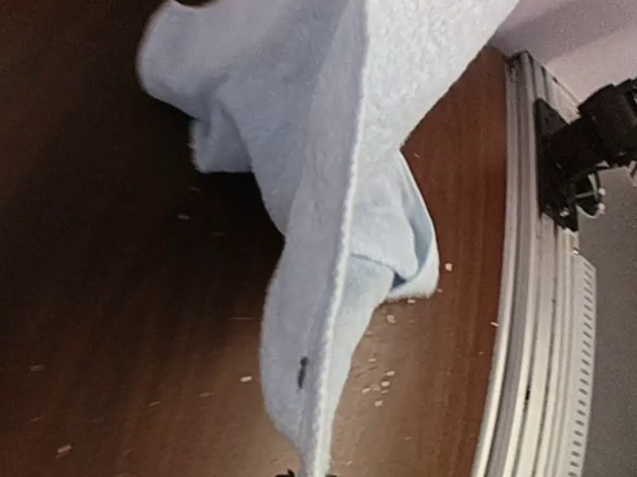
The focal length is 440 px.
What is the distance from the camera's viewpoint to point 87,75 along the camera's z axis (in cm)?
26.4

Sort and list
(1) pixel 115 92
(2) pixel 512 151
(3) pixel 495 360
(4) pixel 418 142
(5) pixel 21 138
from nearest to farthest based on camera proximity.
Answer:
(5) pixel 21 138 → (1) pixel 115 92 → (3) pixel 495 360 → (4) pixel 418 142 → (2) pixel 512 151

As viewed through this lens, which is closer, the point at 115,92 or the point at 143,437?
the point at 143,437

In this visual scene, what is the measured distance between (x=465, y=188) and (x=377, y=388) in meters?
0.213

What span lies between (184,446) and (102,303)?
9.3 centimetres

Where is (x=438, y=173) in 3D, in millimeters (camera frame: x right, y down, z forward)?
(109, -59, 383)

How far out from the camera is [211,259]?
10.31 inches

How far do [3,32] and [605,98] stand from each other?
0.561m

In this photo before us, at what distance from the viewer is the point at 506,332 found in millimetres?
358

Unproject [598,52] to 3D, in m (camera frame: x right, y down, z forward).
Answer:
(0.436, -0.297, 0.545)

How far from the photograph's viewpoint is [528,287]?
1.289 feet

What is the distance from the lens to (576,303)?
42.6cm

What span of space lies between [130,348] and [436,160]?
303mm

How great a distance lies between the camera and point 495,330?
354 millimetres

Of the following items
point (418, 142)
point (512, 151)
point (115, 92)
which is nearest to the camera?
point (115, 92)

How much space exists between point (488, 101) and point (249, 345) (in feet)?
1.320

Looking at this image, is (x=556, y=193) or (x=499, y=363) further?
(x=556, y=193)

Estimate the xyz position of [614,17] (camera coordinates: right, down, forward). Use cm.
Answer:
(43.2, -33.0, 48.4)

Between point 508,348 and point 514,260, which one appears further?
point 514,260

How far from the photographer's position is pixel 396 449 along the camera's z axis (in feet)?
0.893

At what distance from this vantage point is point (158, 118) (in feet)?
0.911

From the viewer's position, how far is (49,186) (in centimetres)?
22.9

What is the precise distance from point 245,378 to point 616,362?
460 mm
